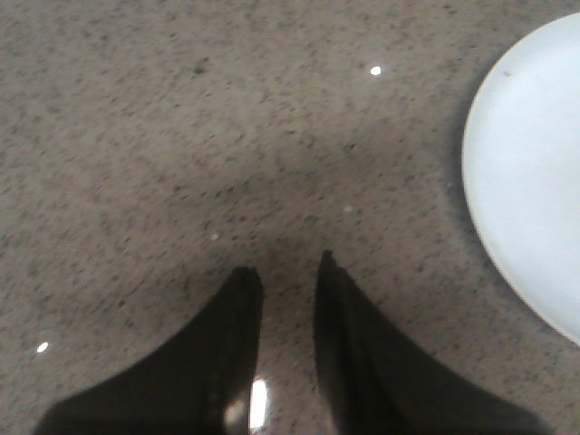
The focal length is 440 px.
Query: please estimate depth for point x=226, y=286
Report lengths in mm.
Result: 108mm, roughly.
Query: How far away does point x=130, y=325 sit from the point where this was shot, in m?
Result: 0.219m.
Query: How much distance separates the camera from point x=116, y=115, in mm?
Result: Point x=116, y=115 sits about 245mm away.
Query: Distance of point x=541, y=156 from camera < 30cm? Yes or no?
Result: yes
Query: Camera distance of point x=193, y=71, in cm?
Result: I'd say 25.0cm.
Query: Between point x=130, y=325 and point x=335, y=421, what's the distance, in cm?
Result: About 15.8cm, straight-line.
